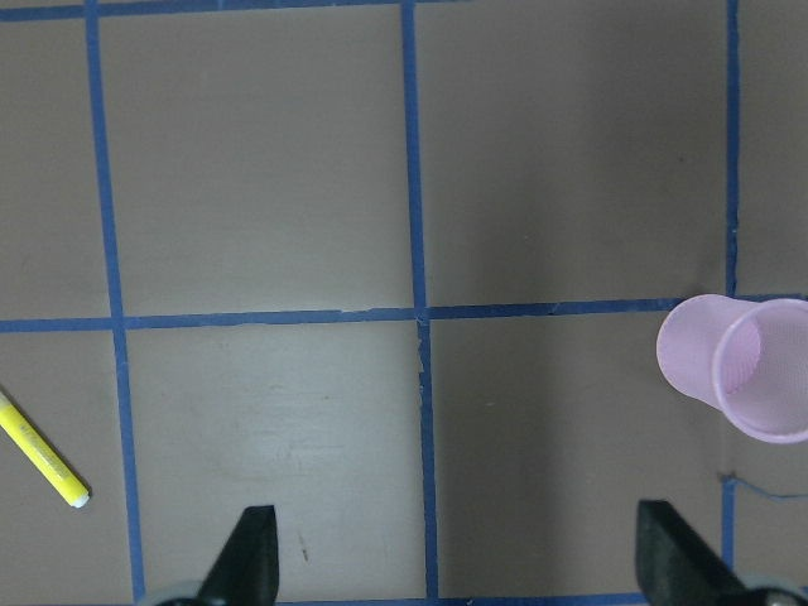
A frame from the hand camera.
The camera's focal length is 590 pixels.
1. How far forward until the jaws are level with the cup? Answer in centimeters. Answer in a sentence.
For the fingertips to be even with the cup, the arm must advance 21.2 cm.
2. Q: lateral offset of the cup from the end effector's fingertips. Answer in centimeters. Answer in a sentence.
Measured sideways from the fingers, the position of the cup is 18.3 cm to the right.
